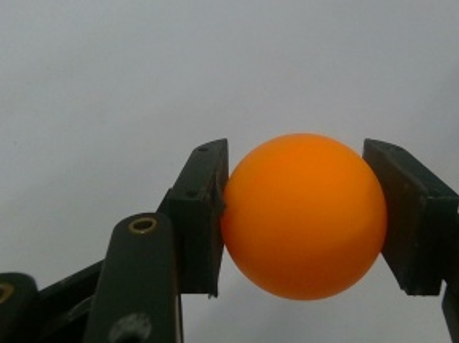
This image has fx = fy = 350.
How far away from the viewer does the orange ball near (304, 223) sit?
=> Roughly 8.0 cm from the viewpoint.
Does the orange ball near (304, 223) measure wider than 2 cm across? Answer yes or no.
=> yes
